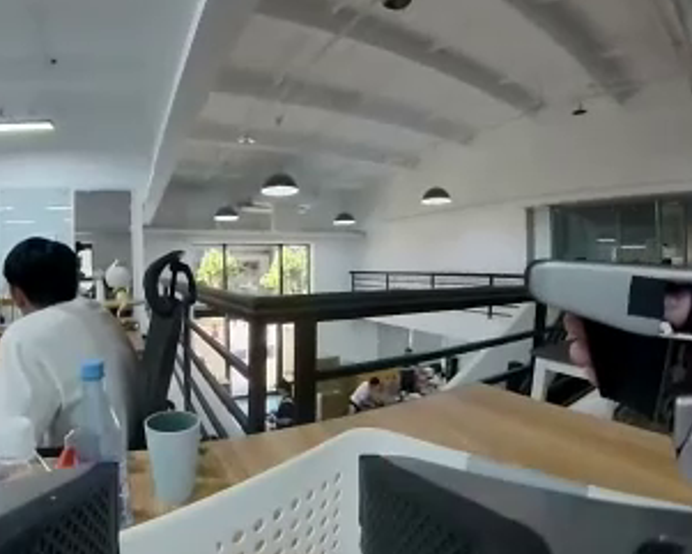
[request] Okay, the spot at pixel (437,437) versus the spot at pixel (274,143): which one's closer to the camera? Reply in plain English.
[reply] That's the spot at pixel (437,437).
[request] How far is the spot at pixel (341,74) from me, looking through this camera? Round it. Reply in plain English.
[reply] Roughly 4.5 meters from the viewpoint.
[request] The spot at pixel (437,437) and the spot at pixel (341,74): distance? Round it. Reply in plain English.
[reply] Looks like 5.0 meters.
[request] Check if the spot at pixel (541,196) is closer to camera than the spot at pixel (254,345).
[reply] no
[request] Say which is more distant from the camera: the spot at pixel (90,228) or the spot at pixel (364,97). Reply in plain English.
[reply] The spot at pixel (364,97) lies farther out.
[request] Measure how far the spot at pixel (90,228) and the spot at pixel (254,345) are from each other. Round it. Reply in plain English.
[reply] Around 4.8 meters, point to point.
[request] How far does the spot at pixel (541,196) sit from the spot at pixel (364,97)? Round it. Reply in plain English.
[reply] Roughly 3.2 meters in a straight line.
